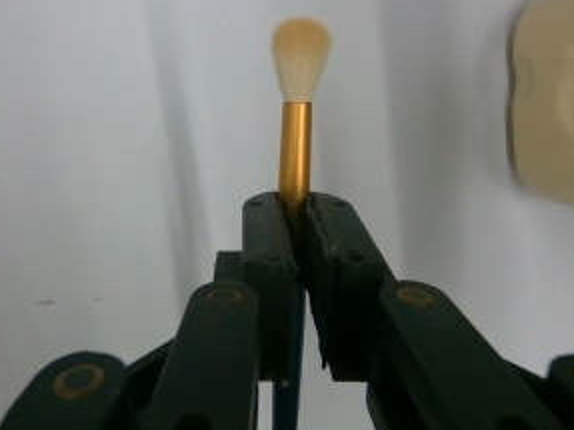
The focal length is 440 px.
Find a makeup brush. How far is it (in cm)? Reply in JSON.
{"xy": [301, 37], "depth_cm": 7.6}
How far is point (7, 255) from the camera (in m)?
0.158
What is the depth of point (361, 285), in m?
0.072
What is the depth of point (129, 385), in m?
0.056
